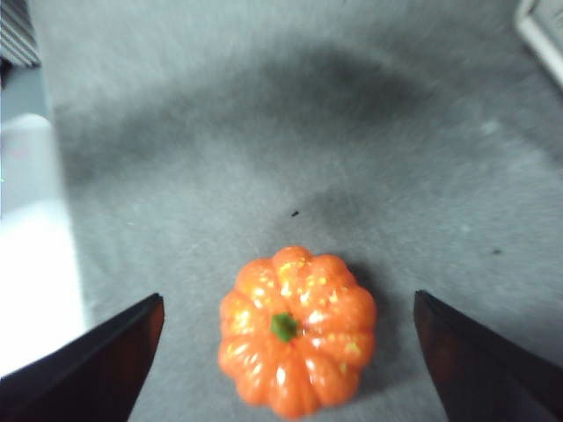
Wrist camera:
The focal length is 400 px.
In my own camera frame, to point at the pumpkin I have to go down.
Looking down the gripper's axis, the fingertips are behind the pumpkin by 5 cm.
